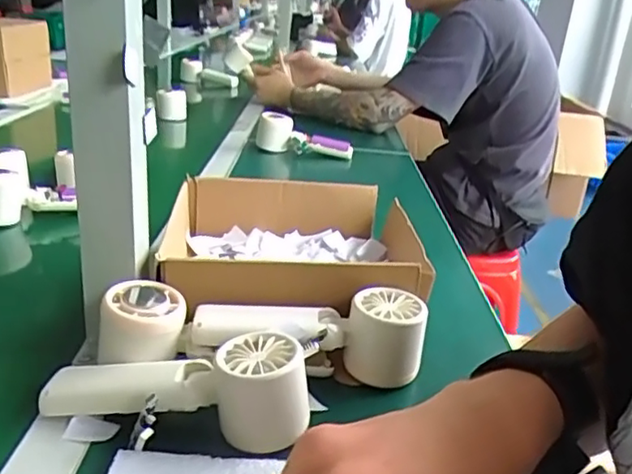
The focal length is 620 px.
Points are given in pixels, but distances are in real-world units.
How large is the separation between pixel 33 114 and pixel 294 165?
63.0 centimetres

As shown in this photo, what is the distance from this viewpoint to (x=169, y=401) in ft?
1.228

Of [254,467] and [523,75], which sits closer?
[254,467]

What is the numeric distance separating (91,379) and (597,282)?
0.308 m

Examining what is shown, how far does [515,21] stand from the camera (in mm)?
1262

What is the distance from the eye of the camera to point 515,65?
1271 mm

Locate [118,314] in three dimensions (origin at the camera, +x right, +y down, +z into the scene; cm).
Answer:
(-13.0, 5.1, 40.9)

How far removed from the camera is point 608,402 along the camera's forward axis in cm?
30.0

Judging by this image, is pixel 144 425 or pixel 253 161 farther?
pixel 253 161

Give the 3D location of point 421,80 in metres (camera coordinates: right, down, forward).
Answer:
(0.205, -0.303, 1.209)

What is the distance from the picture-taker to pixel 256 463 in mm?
357

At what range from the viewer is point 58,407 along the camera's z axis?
15.20 inches

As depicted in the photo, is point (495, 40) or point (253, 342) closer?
point (253, 342)

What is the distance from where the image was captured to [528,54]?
50.00 inches

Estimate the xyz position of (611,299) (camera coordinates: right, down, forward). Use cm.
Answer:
(14.3, 3.0, 30.1)

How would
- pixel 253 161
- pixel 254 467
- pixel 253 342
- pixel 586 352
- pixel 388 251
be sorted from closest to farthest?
pixel 586 352, pixel 254 467, pixel 253 342, pixel 388 251, pixel 253 161

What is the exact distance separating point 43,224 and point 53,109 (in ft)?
2.530

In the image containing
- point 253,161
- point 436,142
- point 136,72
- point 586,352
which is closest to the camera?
point 586,352

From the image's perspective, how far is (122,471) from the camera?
0.340 meters

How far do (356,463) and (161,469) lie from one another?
0.172 meters

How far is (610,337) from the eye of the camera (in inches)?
11.90

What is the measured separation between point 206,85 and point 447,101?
854mm

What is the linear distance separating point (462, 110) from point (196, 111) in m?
0.815
